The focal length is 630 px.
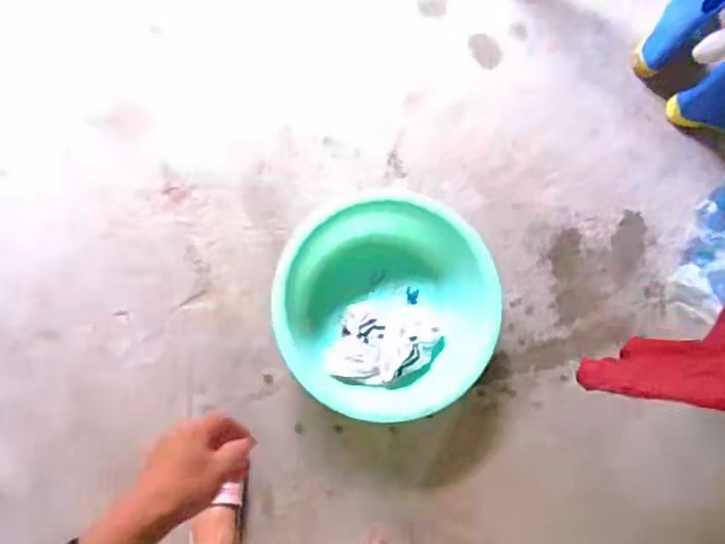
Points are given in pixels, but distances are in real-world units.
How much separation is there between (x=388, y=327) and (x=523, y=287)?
0.279m

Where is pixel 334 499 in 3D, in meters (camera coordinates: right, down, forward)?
(-0.048, 0.409, 1.104)

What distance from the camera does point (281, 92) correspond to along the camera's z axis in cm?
121.8

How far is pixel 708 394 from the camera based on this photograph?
0.608m

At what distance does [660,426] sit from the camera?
3.938 feet

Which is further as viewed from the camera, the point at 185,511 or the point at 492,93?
the point at 492,93

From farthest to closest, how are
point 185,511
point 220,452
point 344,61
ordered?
1. point 344,61
2. point 220,452
3. point 185,511

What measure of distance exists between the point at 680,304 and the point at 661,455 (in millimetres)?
302

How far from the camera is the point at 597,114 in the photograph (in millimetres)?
1256

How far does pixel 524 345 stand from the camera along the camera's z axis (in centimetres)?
116.5

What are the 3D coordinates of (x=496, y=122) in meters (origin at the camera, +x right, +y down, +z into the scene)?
(0.261, -0.285, 1.235)

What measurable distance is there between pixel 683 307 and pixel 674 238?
0.140 meters

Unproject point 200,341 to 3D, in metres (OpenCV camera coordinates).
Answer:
(-0.283, 0.126, 1.124)

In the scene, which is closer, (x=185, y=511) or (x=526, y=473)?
(x=185, y=511)

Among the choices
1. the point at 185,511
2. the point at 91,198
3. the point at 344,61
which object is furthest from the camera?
the point at 344,61

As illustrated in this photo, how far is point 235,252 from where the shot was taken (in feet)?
3.737

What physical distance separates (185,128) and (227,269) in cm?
26.1

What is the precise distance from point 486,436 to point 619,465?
29.4cm

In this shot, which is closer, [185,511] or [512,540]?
[185,511]

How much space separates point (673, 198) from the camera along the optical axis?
1.257 metres

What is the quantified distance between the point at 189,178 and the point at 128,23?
0.304 metres

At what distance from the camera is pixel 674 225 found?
1243 mm

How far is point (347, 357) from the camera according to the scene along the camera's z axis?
1.108 metres
